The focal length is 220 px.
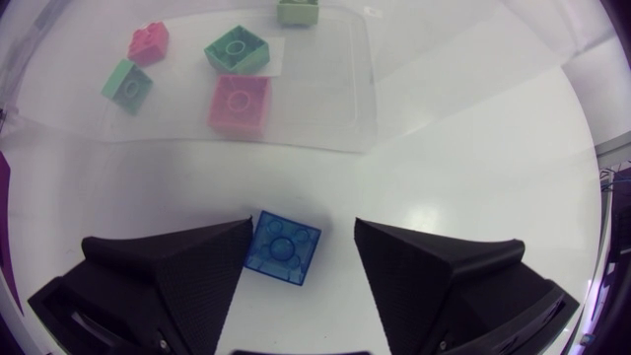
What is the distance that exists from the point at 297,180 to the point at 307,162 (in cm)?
1.3

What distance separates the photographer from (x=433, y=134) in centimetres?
14.6

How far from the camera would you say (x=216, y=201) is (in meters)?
0.13

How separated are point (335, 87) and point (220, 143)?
8.7cm

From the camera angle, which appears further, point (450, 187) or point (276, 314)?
point (450, 187)

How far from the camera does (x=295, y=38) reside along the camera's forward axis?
6.16 inches

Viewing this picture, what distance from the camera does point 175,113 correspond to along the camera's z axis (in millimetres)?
140

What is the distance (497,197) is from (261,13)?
26.0 cm

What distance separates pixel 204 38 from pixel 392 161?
0.586 feet

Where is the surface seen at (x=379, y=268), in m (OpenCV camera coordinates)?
(0.030, 0.043, 0.084)

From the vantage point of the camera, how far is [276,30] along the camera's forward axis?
158mm

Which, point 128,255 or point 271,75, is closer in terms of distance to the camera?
point 128,255

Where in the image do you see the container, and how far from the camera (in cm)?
[372, 99], 14.8 cm

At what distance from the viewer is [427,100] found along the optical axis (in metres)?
0.15

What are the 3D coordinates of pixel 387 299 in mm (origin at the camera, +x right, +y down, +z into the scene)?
(33, 54, 75)

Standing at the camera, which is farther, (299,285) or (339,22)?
(339,22)

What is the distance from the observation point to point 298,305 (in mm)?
119

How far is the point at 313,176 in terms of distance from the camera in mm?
136
